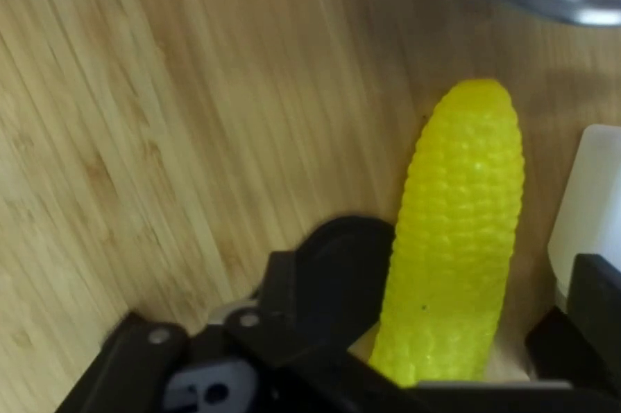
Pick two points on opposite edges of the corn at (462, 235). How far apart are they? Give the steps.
Physical size ≈ 4.2 cm
Opposite edges: (395, 222), (514, 246)
Size in pixels = √((514 − 395)² + (246 − 222)²) = 121 px
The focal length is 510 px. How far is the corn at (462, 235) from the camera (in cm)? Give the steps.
Depth = focal length × physical size ÷ size in pixels = 510 × 4.2 ÷ 121 = 17.7 cm
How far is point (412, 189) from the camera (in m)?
0.18
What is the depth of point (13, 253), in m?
0.22
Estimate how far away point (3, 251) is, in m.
0.22
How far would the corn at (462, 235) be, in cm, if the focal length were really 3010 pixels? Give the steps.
Depth = focal length × physical size ÷ size in pixels = 3010 × 4.2 ÷ 121 = 104.5 cm
